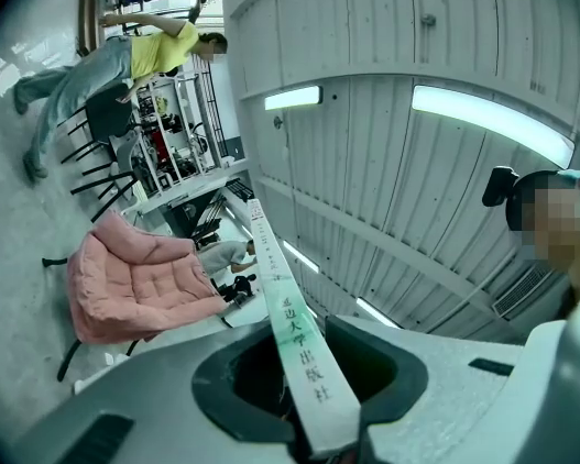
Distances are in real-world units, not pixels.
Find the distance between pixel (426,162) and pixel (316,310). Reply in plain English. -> A straight line from pixel (426,162) to pixel (316,310) would be 16.8 feet long.
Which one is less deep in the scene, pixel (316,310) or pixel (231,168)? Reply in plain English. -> Checking pixel (316,310) against pixel (231,168), the one with less depth is pixel (231,168).
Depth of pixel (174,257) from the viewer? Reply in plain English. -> Pixel (174,257) has a depth from the camera of 3.6 feet.
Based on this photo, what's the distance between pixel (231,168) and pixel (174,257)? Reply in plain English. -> The distance of pixel (231,168) from pixel (174,257) is about 10.2 feet.
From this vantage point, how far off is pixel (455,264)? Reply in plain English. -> The camera's distance to pixel (455,264) comes out to 4.6 feet.
